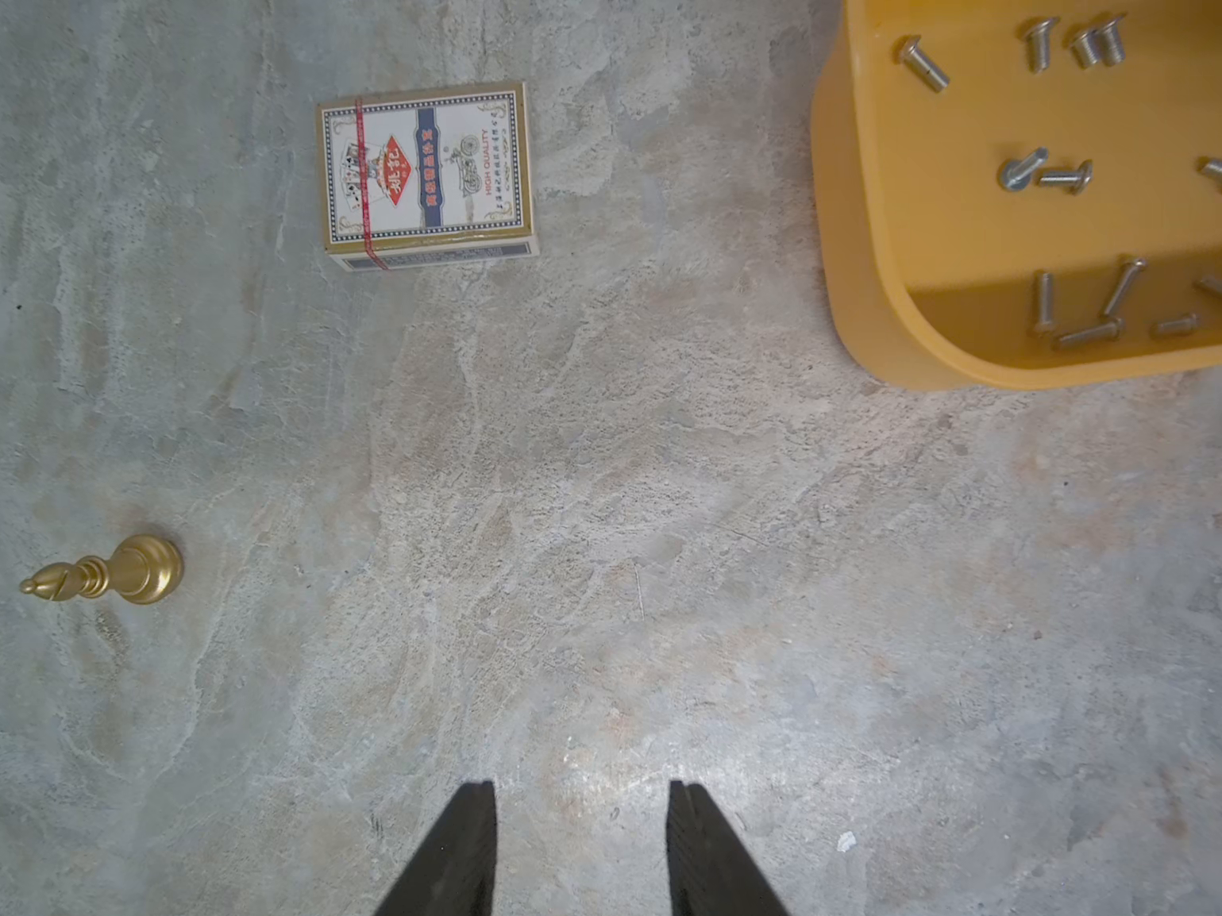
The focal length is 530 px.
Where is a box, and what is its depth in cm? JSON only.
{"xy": [438, 173], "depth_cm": 21.6}
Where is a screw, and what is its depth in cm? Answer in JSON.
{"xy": [909, 54], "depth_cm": 21.6}
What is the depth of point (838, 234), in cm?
19.6
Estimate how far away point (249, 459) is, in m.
0.240
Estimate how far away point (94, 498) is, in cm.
24.4
